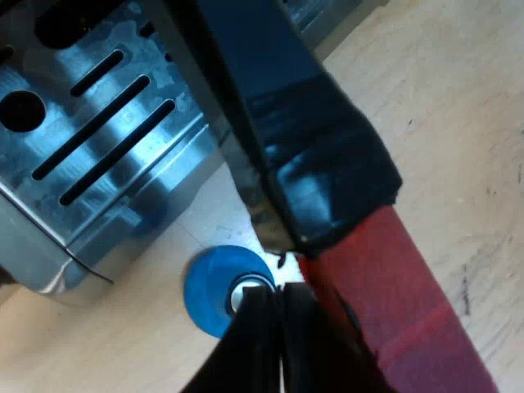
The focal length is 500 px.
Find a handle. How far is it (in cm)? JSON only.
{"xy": [327, 156], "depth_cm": 9.6}
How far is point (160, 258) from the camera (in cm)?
27.1
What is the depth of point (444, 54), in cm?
32.8
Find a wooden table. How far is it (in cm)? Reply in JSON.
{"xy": [458, 107], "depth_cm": 32.7}
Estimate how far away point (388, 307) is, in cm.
9.8
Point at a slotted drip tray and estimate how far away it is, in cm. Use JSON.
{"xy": [99, 123], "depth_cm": 21.6}
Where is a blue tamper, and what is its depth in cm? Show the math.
Location: (210, 290)
Edge pixels: (188, 314), (254, 253)
Apparent size = √((254 − 188)² + (314 − 253)²) = 90 px
Actual size ≈ 4.7 cm
Depth = focal length × actual size / apparent size = 500 × 4.7 / 90 = 26.1 cm
